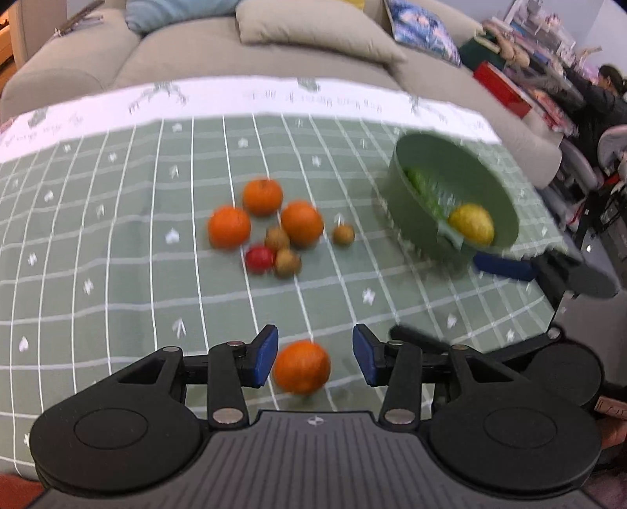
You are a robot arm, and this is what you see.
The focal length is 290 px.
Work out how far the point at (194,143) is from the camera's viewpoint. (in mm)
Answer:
approx. 355 mm
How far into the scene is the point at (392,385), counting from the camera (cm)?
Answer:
approx. 7.5 cm
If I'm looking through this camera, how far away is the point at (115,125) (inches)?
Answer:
approx. 13.6 in
